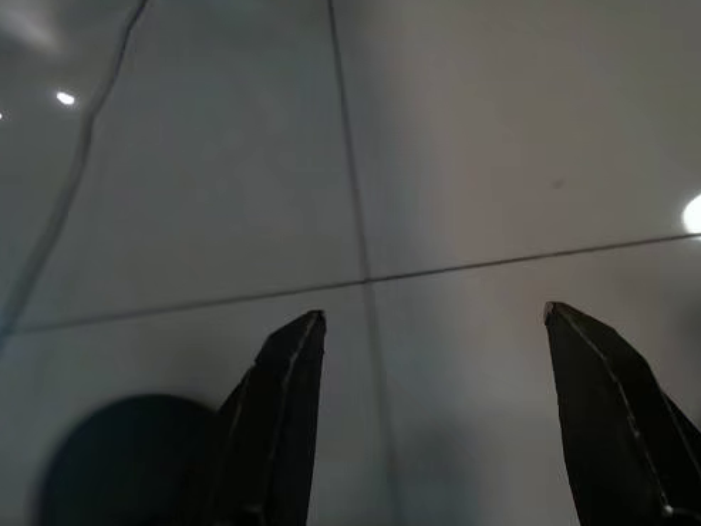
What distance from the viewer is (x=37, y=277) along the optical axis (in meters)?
0.802

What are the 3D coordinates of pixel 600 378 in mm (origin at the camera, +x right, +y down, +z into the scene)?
(37, 17, 83)

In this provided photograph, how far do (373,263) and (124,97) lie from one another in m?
0.436

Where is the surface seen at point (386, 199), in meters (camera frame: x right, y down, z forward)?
(0.038, -0.065, 0.596)

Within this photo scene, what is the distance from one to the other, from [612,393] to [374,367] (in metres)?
0.499

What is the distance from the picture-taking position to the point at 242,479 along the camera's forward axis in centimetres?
7.1

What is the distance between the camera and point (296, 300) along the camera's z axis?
618 mm

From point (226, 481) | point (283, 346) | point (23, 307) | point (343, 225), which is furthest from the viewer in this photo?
point (23, 307)

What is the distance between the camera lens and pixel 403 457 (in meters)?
0.542

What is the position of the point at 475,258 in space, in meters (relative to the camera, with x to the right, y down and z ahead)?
(0.123, -0.005, 0.558)

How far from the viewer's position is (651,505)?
0.067 metres

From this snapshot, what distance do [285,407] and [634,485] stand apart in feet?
0.154

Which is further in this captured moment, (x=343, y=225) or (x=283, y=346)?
(x=343, y=225)

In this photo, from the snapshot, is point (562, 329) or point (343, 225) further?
point (343, 225)

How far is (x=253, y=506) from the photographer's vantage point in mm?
68

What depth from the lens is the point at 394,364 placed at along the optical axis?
22.22 inches

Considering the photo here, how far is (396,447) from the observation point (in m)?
0.547

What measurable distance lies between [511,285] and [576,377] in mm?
469

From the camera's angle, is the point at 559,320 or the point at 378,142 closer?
the point at 559,320

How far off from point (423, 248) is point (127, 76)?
48.5 centimetres

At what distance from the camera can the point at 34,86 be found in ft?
2.757

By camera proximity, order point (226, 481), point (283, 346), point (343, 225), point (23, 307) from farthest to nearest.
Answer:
point (23, 307), point (343, 225), point (283, 346), point (226, 481)

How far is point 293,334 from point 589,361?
4.9 cm
